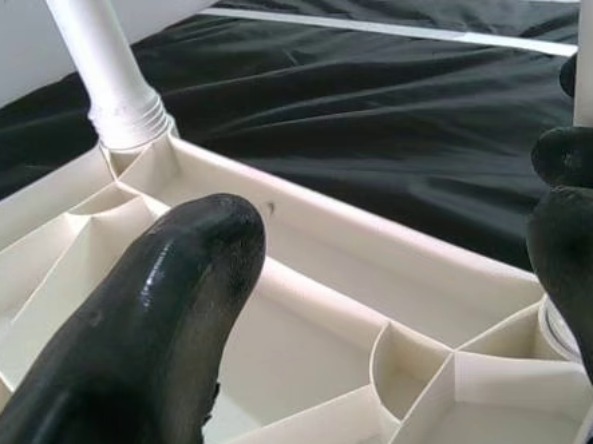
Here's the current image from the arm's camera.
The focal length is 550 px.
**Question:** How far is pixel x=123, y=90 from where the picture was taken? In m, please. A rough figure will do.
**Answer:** Roughly 0.35 m

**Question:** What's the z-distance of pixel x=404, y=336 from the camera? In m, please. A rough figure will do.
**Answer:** Roughly 0.22 m

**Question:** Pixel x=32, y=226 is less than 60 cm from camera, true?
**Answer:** Yes

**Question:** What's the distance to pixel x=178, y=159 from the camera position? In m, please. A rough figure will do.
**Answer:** Roughly 0.36 m

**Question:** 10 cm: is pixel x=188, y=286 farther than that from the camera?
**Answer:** No

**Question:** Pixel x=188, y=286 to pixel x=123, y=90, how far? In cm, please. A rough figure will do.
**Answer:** Roughly 30 cm

